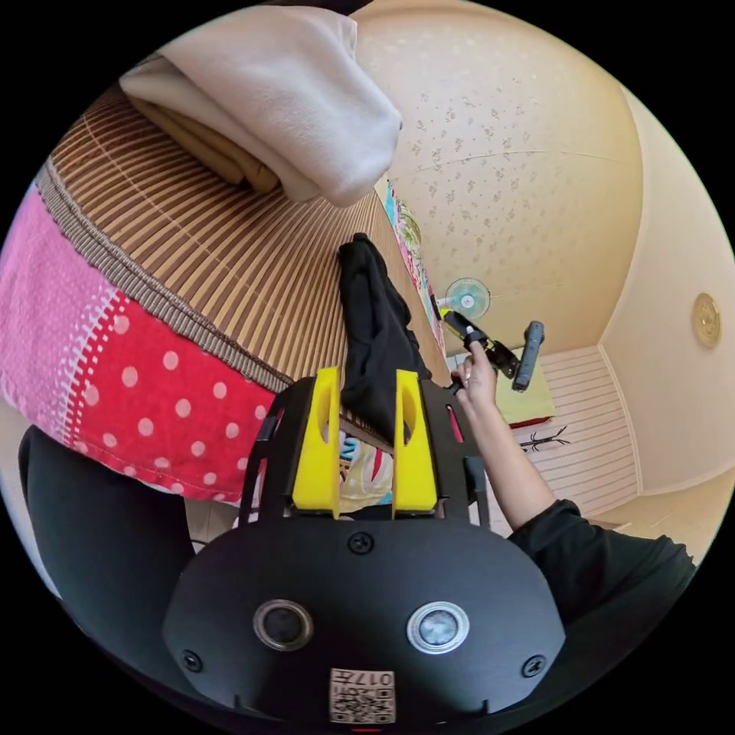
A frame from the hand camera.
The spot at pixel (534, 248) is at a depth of 143 centimetres.
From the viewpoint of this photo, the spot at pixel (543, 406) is 212 centimetres away.
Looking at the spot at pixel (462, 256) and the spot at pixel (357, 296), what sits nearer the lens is the spot at pixel (357, 296).
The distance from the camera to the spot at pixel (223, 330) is 11 centimetres.
